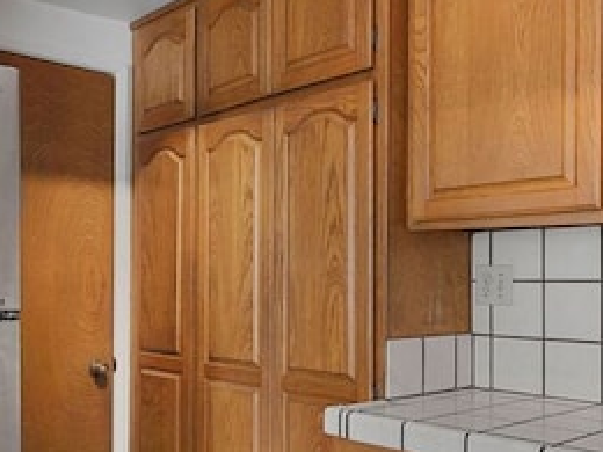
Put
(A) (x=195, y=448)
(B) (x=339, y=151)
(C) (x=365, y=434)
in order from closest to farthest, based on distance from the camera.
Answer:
(C) (x=365, y=434), (B) (x=339, y=151), (A) (x=195, y=448)

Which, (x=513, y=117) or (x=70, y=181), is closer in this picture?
(x=513, y=117)

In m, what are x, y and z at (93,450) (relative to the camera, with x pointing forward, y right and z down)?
(2.61, -0.77, 0.83)

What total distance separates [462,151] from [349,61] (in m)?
0.41

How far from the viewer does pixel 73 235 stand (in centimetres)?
261

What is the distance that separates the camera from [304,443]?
204cm

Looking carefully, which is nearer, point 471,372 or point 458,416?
point 458,416

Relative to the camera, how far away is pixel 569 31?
170 cm

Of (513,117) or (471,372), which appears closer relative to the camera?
(513,117)

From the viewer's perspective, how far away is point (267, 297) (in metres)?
2.18

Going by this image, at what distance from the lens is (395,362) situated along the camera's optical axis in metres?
1.90

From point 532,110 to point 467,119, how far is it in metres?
0.16

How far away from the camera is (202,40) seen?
98.1 inches

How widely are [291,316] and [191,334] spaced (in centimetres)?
49

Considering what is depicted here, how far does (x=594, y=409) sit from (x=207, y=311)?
1.19 m

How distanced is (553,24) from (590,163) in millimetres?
331

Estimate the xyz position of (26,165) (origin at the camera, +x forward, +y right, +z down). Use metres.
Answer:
(2.50, -0.95, -0.20)

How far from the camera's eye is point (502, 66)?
1811 millimetres

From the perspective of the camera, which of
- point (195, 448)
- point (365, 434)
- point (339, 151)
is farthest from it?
point (195, 448)

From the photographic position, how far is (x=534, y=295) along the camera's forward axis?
2.05 metres

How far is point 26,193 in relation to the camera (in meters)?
2.48

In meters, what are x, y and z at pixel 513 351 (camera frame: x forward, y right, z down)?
(2.07, 0.59, 0.35)

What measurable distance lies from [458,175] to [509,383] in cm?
63
